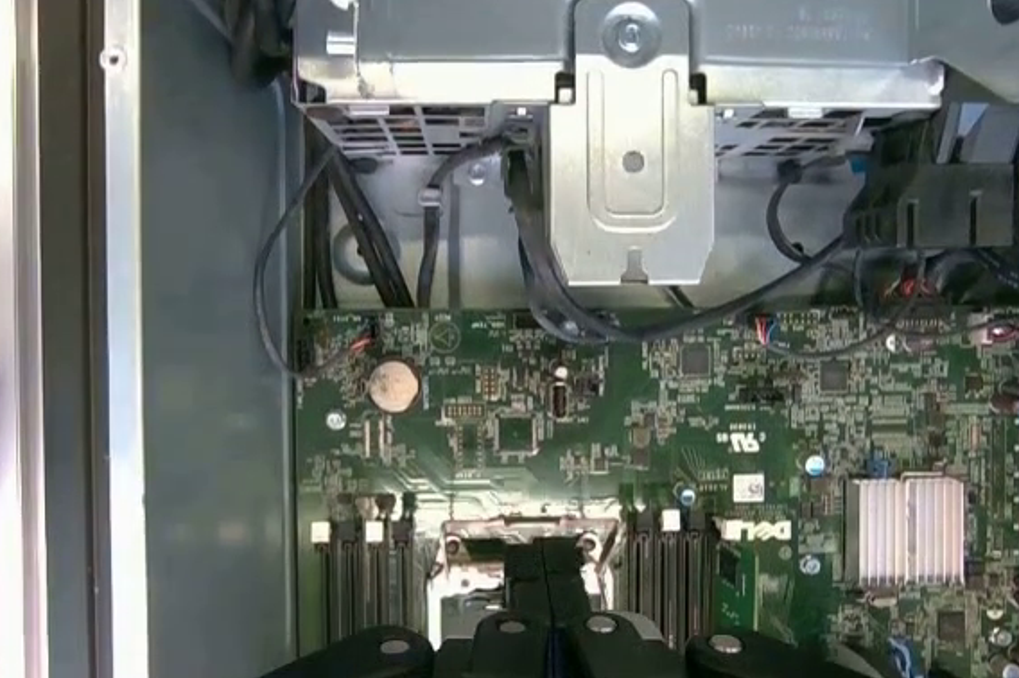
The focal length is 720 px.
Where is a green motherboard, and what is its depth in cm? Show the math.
Location: (461, 433)
Edges: (298, 494), (1018, 512)
Apparent size = √((1018 − 298)² + (512 − 494)²) = 720 px
True size ≈ 30.0 cm
Distance = focal length × true size / apparent size = 720 × 30.0 / 720 = 30.0 cm
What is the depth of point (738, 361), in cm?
29.1
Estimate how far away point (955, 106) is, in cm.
20.9
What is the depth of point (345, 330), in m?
0.286
